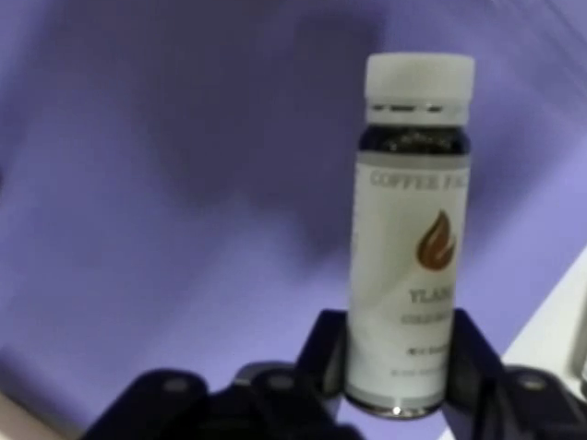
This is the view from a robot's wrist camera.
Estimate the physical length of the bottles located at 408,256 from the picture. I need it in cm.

7.8

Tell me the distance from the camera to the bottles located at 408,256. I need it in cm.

14.2

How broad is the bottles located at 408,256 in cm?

2.3

